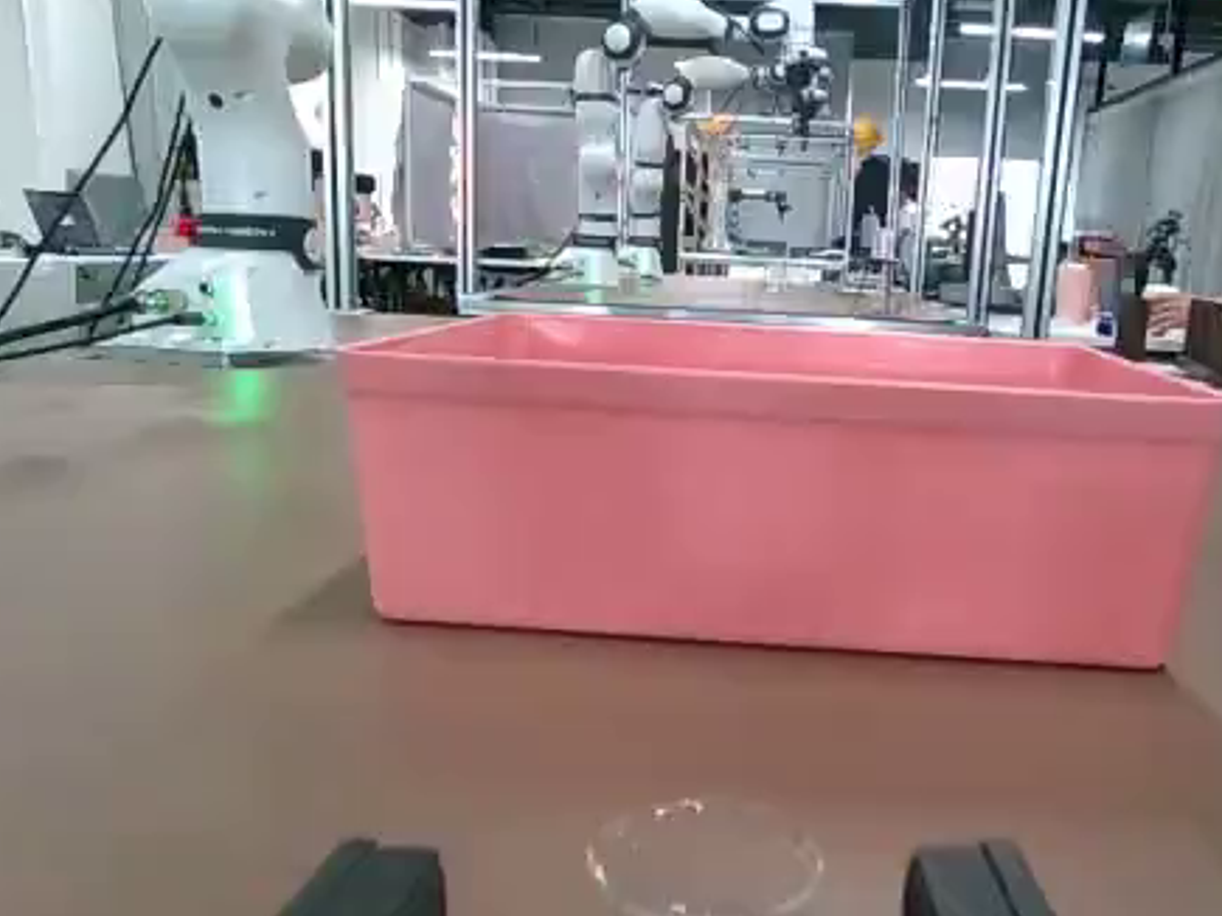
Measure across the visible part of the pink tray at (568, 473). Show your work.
Real span ~ 30.0 cm
Edges: (354, 458), (1204, 512)
Span in pixels = sqrt((1204 - 354)**2 + (512 - 458)**2) = 852 px
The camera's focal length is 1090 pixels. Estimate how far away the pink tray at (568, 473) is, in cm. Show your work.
Distance = focal length * real span / span in pixels = 1090 * 30.0 / 852 = 38.4 cm
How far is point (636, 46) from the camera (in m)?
2.808
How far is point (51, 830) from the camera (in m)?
0.259
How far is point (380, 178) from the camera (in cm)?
573.7
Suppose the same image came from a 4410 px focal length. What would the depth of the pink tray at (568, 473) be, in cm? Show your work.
Distance = focal length * real span / span in pixels = 4410 * 30.0 / 852 = 155.3 cm
